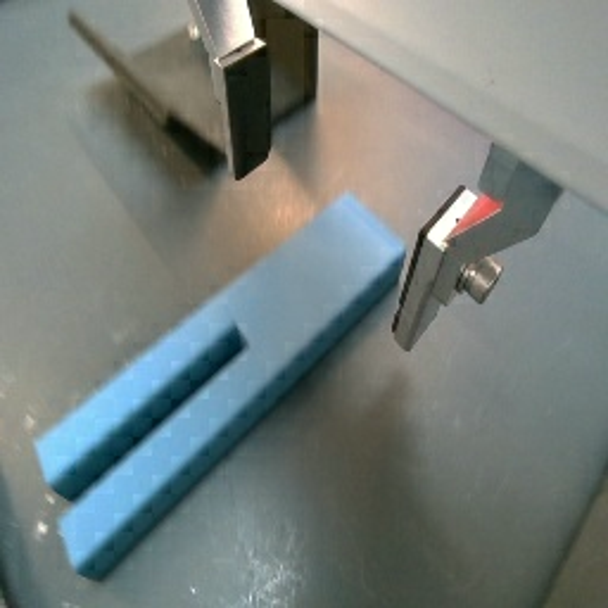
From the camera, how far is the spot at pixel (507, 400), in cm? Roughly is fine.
around 15 centimetres

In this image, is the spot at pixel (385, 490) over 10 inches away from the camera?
no

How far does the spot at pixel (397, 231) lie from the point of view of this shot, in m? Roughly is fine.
around 0.19 metres

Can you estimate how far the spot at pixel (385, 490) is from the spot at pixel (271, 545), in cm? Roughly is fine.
around 4 centimetres

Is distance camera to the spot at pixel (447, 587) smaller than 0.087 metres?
no

